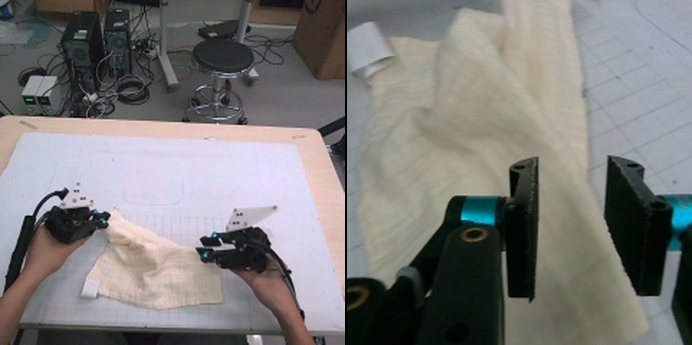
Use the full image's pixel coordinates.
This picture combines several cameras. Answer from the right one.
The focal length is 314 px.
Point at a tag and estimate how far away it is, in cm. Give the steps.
Position in the image: (366, 46)
Opposite edges: (347, 62), (385, 40)
Size in pixels = √((385 - 347)² + (62 - 40)²) = 44 px
Physical size ≈ 3.6 cm
Depth = focal length · physical size / size in pixels = 314 · 3.6 / 44 = 25.7 cm
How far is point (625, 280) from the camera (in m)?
0.140
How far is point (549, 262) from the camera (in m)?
0.150
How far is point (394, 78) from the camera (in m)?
0.256
